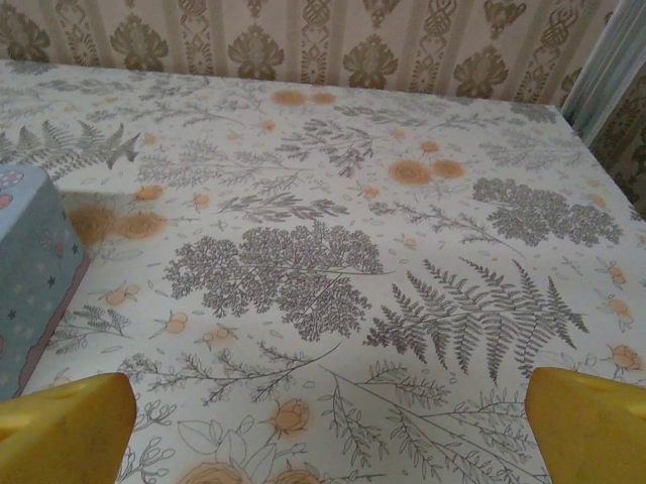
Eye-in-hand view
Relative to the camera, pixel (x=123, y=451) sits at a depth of 91 mm.
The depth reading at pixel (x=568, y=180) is 395 mm.
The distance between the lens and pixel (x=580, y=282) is 301 mm.
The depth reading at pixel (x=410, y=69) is 496 mm.
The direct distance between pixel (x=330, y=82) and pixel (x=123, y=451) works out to 493 mm.
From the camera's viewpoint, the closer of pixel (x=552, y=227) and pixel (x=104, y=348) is pixel (x=104, y=348).
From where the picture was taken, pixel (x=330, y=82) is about 509 mm away.
